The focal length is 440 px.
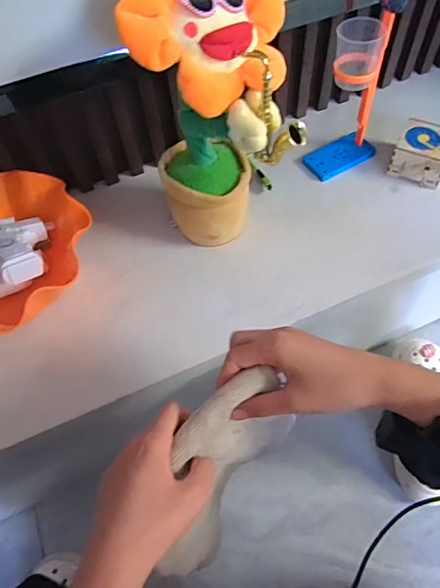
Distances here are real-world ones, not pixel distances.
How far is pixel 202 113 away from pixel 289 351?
0.738 feet

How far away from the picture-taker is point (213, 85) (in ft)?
1.194

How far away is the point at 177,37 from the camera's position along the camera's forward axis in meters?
0.345

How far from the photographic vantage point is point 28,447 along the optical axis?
1.831 feet

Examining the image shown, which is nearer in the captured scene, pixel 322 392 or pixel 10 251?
pixel 322 392

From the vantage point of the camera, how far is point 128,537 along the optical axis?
27.3 cm

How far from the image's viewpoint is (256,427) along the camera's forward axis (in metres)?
0.380

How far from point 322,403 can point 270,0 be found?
34.9cm

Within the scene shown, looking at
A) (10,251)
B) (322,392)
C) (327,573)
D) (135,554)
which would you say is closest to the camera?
(135,554)

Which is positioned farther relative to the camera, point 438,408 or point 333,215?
point 333,215

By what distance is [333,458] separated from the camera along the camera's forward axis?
73.7 cm

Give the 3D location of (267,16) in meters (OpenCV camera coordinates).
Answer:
(0.043, -0.250, 0.388)

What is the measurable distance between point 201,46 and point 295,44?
30.9 centimetres

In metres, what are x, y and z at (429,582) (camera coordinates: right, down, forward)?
(0.309, 0.424, 0.655)

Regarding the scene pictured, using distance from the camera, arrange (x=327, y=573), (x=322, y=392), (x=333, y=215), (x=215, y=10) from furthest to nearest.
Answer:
(x=327, y=573)
(x=333, y=215)
(x=215, y=10)
(x=322, y=392)

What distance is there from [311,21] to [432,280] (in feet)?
1.499

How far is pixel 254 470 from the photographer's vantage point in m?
0.745

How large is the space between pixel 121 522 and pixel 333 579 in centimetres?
54.7

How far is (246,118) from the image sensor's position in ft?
1.295

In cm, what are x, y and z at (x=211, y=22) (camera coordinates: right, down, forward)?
(-0.7, -21.7, 34.6)

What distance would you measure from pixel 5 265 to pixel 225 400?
1.005 ft

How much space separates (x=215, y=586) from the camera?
0.674 metres
